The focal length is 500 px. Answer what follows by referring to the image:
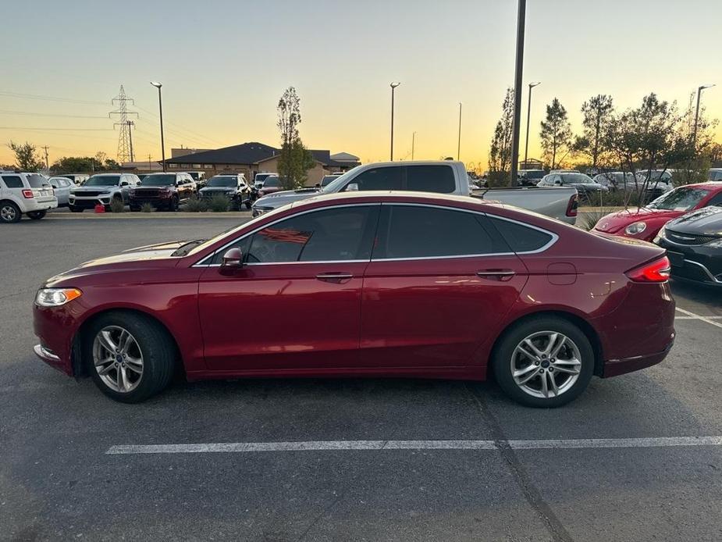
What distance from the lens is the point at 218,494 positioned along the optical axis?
288 cm

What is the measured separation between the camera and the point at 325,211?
393 cm

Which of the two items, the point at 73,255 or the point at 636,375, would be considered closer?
the point at 636,375

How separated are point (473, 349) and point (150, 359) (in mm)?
2445

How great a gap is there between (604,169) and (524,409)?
18.7 metres

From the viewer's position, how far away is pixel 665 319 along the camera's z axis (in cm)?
384

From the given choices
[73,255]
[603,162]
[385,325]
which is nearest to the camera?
[385,325]

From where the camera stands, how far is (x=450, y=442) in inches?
135

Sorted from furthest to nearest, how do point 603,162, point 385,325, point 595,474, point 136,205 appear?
point 136,205
point 603,162
point 385,325
point 595,474

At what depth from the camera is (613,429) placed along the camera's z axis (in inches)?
142

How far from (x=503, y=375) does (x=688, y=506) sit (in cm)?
138

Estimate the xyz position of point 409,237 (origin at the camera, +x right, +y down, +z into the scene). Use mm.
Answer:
(369, -253, 3840)

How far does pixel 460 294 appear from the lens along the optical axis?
3.71 metres

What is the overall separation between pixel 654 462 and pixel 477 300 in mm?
1508

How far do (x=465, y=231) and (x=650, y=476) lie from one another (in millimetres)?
1985

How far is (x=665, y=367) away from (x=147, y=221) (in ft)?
59.3

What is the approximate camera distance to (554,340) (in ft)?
12.5

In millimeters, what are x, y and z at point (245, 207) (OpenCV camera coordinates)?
(-5727, -3154, 24969)

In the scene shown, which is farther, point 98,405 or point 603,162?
point 603,162

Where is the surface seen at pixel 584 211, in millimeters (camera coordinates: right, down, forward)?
(7335, -1962, 16547)

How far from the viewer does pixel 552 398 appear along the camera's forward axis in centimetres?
387

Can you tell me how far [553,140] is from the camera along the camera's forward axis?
154 feet
